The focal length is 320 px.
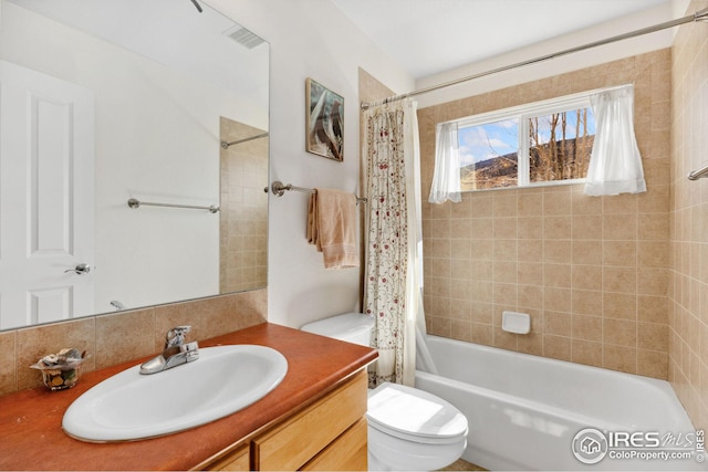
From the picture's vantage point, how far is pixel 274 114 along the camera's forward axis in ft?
5.01

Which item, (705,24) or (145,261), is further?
(705,24)

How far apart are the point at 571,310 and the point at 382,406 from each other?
1.49 m

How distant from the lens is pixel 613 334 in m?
2.04

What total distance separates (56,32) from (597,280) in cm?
280

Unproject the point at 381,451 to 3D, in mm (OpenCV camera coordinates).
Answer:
(120, 956, 1420)

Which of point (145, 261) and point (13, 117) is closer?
point (13, 117)

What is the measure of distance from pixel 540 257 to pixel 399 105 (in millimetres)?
1430

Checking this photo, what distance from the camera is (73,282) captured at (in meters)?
0.89

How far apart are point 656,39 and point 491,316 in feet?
6.58

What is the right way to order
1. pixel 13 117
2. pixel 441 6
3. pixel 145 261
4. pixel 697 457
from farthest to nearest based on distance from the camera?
1. pixel 441 6
2. pixel 697 457
3. pixel 145 261
4. pixel 13 117

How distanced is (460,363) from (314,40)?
2.40m

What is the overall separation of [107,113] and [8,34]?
242 millimetres

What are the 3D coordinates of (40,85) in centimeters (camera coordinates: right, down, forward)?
(-81, -39, 83)

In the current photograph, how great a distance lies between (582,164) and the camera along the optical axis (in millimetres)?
2178

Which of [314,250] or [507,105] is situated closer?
[314,250]

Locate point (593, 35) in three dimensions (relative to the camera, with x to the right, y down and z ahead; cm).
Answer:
(156, -130, 209)

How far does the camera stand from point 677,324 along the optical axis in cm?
172

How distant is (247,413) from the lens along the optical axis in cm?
68

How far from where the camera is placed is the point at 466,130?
8.71 ft

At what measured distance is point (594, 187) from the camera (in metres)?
2.01

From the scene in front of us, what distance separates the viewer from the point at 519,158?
2.38 m

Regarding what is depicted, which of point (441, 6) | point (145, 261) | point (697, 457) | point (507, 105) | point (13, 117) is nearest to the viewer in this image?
point (13, 117)
